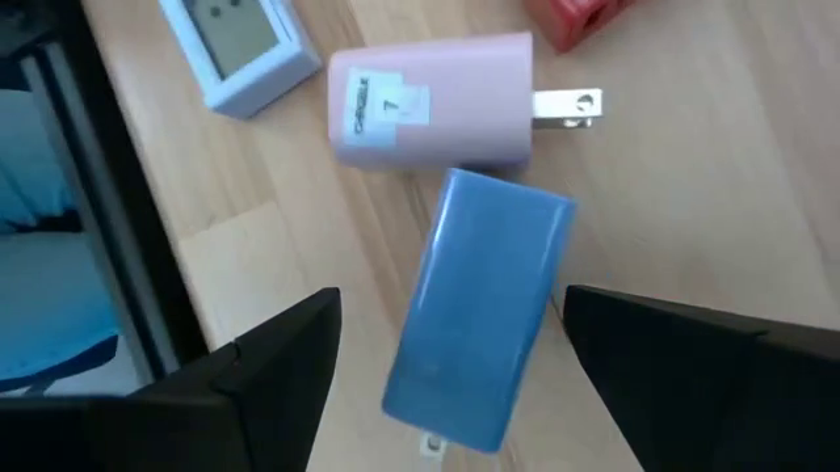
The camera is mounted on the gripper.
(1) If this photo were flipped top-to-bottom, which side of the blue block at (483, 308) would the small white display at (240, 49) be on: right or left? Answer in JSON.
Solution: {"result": "left"}
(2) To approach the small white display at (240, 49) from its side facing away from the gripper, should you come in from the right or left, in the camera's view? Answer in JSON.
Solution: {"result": "left"}
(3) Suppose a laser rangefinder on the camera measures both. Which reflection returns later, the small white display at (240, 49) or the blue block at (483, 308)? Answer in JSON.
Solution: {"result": "the small white display"}
